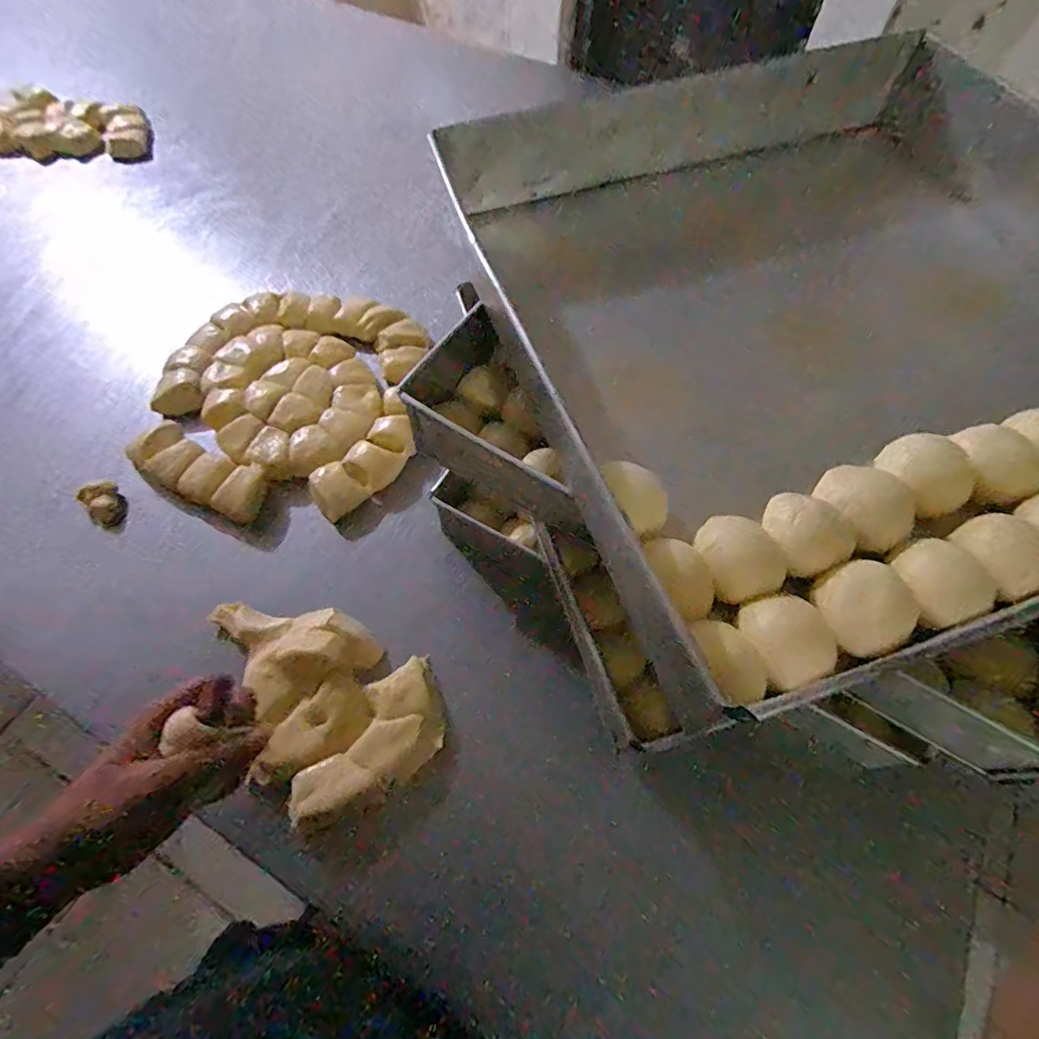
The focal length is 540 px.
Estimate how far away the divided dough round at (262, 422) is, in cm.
57.4
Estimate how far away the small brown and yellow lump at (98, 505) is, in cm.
51.2
